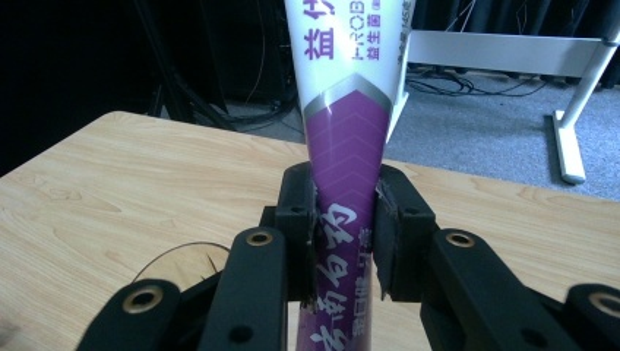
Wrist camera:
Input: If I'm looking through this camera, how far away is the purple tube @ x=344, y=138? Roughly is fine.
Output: ~8 cm
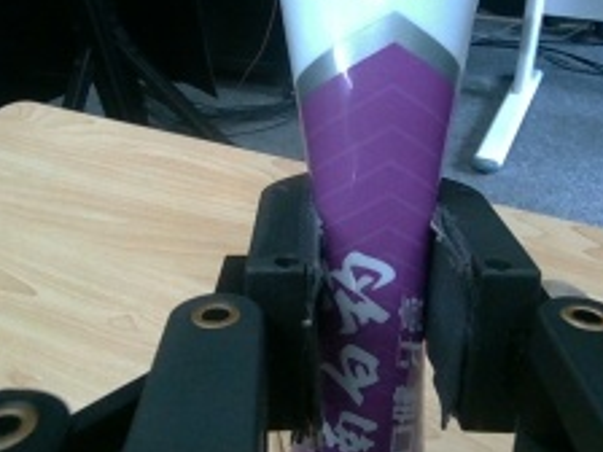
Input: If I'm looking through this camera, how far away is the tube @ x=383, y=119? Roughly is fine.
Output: ~8 cm
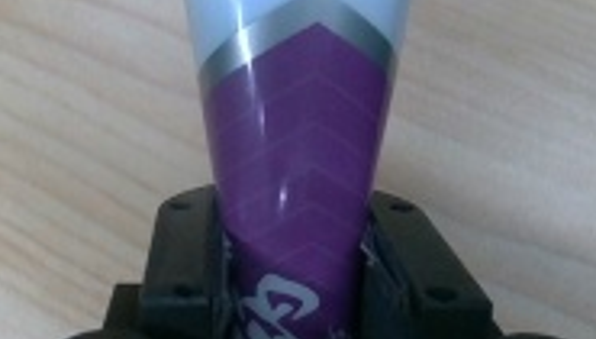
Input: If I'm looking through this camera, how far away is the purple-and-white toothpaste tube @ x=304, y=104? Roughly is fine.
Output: ~8 cm
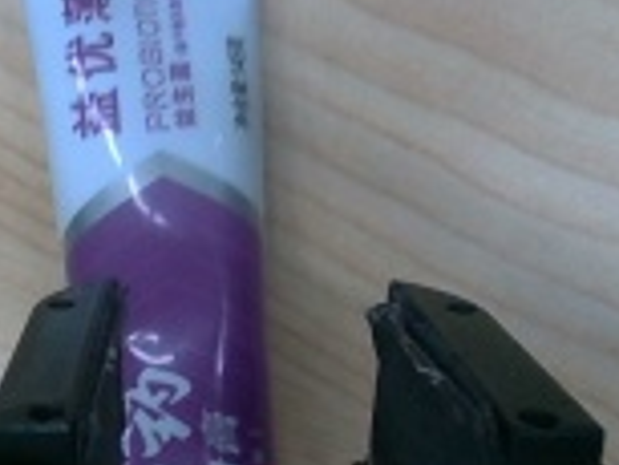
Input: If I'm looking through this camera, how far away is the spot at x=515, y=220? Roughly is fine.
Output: ~16 cm
